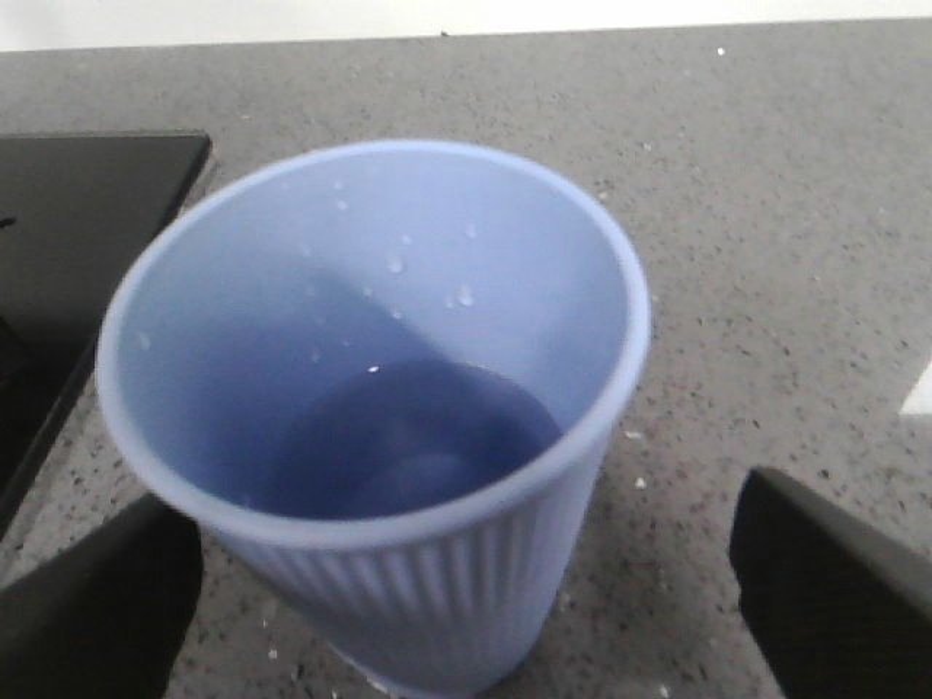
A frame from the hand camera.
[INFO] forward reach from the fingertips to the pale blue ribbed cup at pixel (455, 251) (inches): 2
